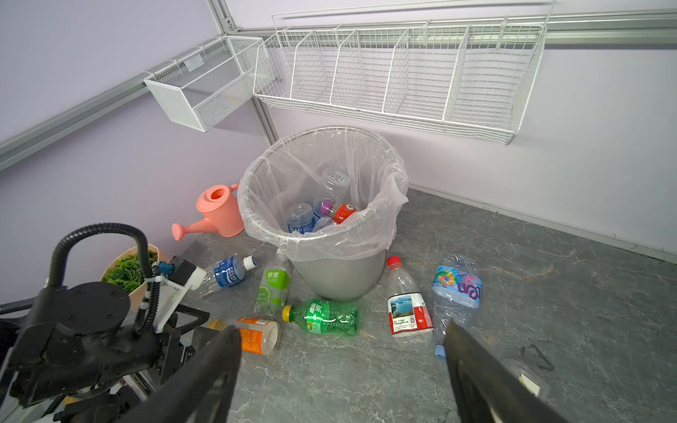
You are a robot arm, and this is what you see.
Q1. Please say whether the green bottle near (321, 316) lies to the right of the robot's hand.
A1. no

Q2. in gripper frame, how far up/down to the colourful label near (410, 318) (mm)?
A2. 308 mm down

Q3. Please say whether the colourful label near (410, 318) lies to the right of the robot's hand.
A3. yes

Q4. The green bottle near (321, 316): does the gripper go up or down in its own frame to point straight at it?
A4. down

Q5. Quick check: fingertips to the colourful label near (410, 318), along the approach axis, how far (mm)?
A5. 267 mm

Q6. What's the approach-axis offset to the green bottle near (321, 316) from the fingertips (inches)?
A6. 10.6 in

